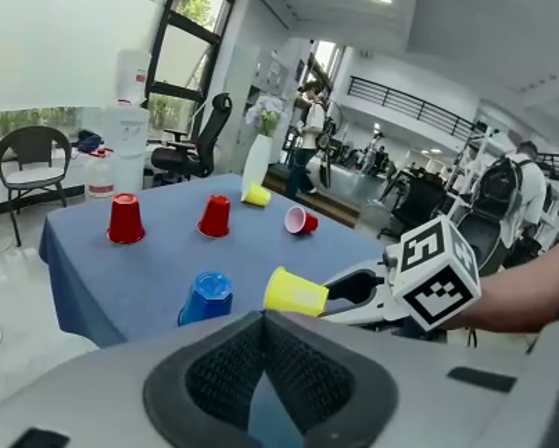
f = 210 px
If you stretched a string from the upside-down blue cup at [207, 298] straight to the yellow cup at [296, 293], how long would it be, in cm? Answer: Approximately 11.8 cm.
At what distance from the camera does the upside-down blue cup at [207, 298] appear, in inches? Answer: Looks like 8.5 in.
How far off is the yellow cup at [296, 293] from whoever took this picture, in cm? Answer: The yellow cup at [296, 293] sits about 27.7 cm away.
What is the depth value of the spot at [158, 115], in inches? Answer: About 88.9 in.
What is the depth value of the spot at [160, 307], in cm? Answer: That's 26.0 cm.
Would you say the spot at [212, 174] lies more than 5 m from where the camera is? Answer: no
